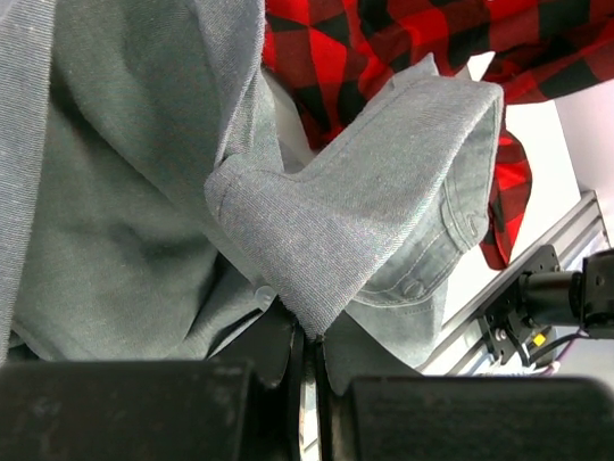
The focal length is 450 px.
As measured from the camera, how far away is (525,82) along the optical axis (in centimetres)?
37.6

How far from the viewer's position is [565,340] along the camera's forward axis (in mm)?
519

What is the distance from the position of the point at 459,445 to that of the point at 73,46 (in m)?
0.180

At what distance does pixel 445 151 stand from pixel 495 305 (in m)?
0.413

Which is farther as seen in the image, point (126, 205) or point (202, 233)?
point (202, 233)

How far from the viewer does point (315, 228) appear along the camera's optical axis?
107 millimetres

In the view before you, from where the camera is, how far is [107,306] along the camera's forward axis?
197mm

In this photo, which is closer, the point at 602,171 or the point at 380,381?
the point at 380,381

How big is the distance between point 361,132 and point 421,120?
2.0 centimetres

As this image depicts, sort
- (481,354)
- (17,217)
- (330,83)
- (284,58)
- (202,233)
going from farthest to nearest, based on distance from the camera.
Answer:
(481,354) → (330,83) → (284,58) → (202,233) → (17,217)

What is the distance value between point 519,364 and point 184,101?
1.648ft

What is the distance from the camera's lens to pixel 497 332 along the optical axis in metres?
0.483

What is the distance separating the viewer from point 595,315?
440mm

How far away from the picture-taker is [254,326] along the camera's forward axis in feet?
0.325

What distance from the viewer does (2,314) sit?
121 mm

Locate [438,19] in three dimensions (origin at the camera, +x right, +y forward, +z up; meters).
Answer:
(0.120, 0.403, 0.192)

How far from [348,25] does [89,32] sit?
26.7 cm

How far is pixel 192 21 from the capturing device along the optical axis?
0.147 m

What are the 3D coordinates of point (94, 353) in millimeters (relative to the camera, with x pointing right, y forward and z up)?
(-93, 193, -54)

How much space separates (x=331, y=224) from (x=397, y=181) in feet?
0.094

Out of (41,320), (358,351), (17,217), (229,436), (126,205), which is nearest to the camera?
(229,436)

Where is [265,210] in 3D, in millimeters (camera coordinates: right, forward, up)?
(-10, 112, 5)

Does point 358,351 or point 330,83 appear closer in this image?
point 358,351
